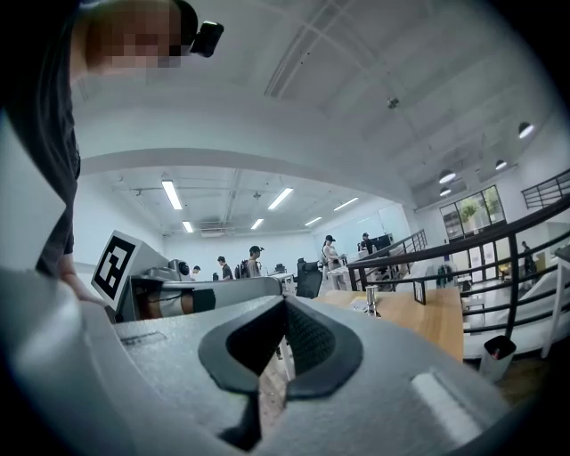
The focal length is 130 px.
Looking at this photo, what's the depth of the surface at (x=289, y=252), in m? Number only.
6.354
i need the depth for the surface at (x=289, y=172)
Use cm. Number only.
146.2
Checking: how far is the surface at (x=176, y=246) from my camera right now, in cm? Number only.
464.9
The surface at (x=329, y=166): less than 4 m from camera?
Yes.
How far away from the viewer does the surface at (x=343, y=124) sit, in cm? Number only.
234.2
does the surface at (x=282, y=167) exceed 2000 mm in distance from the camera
No.
